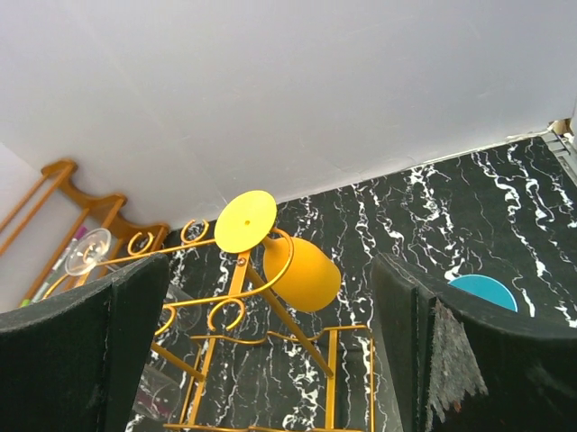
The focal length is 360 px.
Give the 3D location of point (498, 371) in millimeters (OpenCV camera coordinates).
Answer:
(39, 28, 65)

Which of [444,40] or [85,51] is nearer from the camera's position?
[444,40]

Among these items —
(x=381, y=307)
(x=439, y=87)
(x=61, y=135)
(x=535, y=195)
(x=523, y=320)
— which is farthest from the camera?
(x=61, y=135)

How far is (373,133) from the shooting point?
0.761 meters

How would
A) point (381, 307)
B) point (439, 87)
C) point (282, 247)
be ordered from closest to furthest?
point (381, 307) → point (282, 247) → point (439, 87)

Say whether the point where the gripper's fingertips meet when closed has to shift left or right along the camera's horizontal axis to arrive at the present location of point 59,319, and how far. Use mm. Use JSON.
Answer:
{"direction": "left", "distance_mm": 42}

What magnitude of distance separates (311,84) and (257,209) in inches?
16.48

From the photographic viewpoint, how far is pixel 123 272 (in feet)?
0.374

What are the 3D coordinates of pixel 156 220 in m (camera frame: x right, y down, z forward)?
(-0.378, 0.004, 1.008)

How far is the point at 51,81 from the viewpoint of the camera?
28.12 inches

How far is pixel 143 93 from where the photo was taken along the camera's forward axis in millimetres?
725

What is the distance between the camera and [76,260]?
0.448m

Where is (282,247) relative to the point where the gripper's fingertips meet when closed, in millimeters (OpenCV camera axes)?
(1, 15, 253)

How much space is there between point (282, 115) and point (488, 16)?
40.0 cm

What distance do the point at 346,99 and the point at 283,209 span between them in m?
0.298

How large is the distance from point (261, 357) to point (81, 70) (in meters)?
0.656

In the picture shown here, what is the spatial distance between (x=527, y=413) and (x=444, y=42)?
0.695 metres

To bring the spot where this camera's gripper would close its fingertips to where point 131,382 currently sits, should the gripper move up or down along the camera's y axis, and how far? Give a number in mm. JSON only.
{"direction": "down", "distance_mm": 36}

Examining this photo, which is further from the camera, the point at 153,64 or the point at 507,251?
the point at 153,64

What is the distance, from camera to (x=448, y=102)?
0.699m

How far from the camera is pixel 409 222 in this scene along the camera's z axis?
0.697 meters

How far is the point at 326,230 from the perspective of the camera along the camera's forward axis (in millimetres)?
771

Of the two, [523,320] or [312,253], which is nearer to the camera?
[523,320]

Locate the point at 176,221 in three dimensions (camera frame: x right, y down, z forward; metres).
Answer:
(-0.322, 0.007, 1.009)

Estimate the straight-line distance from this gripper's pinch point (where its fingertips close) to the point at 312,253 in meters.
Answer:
0.282

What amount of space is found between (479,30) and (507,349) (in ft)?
2.301

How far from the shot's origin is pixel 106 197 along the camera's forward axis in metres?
0.941
